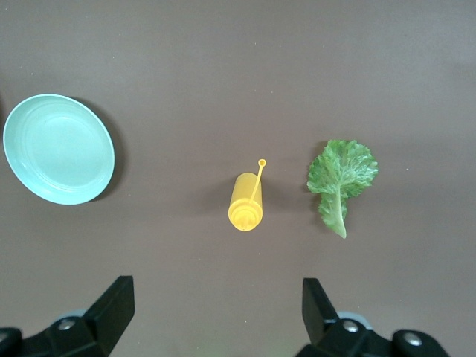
Operator: Suppose the camera faces due south. Is the yellow squeeze bottle at <245, 211> on the west or east side of the green lettuce leaf at <346, 169>?
A) west B) east
Robot: B
Operator: Suppose the camera were aimed squarely at the yellow squeeze bottle at <245, 211>. Which way, left or right, should it pan to center the green lettuce leaf at <346, 169>?
A) right B) left
Robot: A
